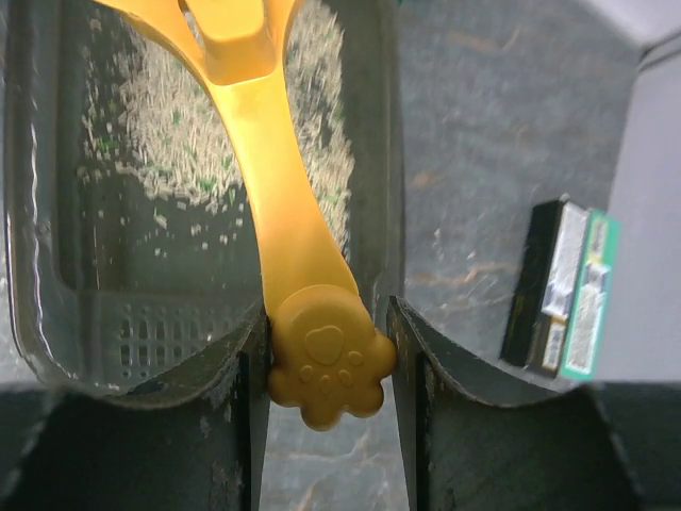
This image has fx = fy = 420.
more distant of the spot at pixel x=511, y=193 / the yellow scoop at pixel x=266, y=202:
the spot at pixel x=511, y=193
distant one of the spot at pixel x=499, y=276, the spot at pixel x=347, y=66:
the spot at pixel x=499, y=276
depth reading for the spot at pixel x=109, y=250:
311 millimeters
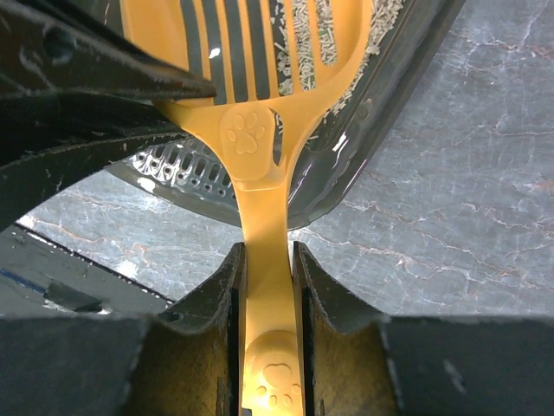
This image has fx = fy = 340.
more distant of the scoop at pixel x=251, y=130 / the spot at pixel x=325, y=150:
the spot at pixel x=325, y=150
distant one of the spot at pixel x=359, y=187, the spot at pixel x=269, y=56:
the spot at pixel x=359, y=187
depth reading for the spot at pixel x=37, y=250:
349 millimeters
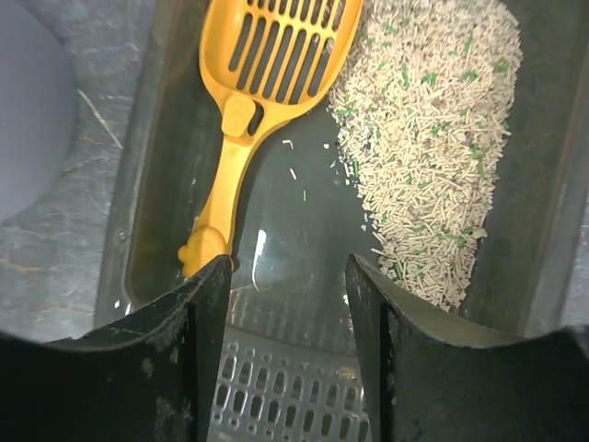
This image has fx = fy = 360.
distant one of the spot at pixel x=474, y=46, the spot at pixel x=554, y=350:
the spot at pixel x=474, y=46
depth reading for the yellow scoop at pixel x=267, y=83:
277 millimeters
